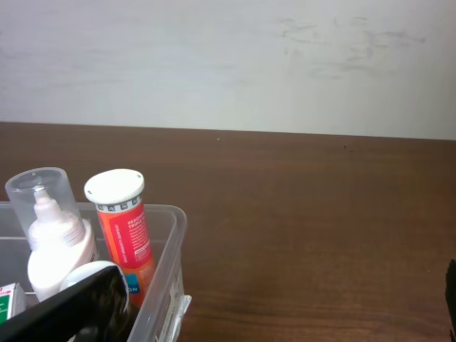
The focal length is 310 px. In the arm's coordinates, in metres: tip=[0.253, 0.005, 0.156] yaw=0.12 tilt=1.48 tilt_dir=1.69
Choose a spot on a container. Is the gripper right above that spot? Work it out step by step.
Container: at (0, 246)
Where the gripper would land: below the picture
Error right in the picture ≈ -0.229 m
Error up in the picture ≈ 0.127 m
Picture right, in the arm's axes = (cos(yaw), sin(yaw)) = (cos(0.12), sin(0.12)) = (0.993, 0.120)
Picture up, in the arm's axes = (-sin(yaw), cos(yaw)) = (-0.120, 0.993)
Move = error right * picture right + error up * picture up = -0.229 * (0.993, 0.120) + 0.127 * (-0.120, 0.993) = (-0.243, 0.099) m
New position = tip + move = (0.253, 0.005) + (-0.243, 0.099) = (0.010, 0.104) m
Distance to move = sqrt((-0.243)^2 + 0.099^2) = 0.262 m
Lined up (within 0.02 m)? 0.262 >= 0.02, so no
